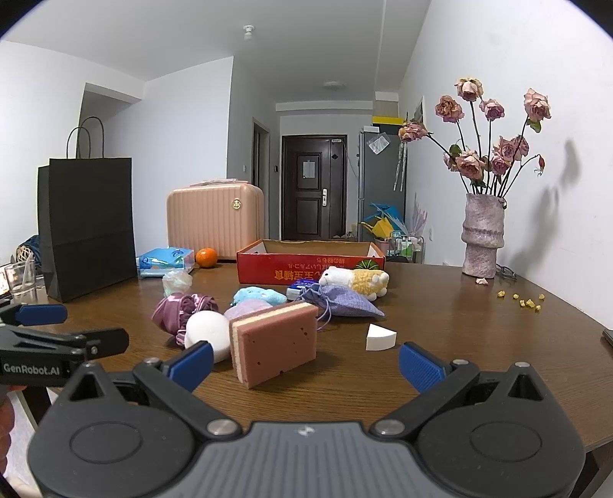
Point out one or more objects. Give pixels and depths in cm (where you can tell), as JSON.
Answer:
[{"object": "white wedge sponge", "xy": [379, 337], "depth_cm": 35.7}, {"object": "glass", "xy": [21, 280]}, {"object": "open red cardboard box", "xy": [310, 266], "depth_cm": 61.8}, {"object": "white-and-yellow plush sheep", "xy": [354, 280], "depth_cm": 51.7}, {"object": "pink-and-yellow sponge block", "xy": [276, 343], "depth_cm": 29.2}, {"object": "purple pouch", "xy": [343, 303], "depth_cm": 44.5}]

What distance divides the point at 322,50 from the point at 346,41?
0.365 metres

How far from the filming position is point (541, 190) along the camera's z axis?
0.618m

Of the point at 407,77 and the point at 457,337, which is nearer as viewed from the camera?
the point at 457,337

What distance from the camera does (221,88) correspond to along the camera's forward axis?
2657mm

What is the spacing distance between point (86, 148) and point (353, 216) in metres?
4.782

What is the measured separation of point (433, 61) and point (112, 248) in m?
2.305

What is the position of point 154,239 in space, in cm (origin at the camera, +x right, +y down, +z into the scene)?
(-196.4, -48.0, 327.2)

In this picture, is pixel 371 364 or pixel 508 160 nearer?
pixel 371 364

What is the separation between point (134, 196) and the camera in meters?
3.162

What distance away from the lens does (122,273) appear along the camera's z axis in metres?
0.640

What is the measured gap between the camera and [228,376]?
297 mm

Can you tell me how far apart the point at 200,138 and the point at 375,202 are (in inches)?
85.77

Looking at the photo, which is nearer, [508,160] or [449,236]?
[508,160]

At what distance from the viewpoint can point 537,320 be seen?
0.426 meters

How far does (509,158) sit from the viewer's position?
54.8 cm

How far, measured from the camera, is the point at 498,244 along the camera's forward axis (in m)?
0.680

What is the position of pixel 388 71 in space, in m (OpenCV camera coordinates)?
(0.975, -2.470, 2.679)
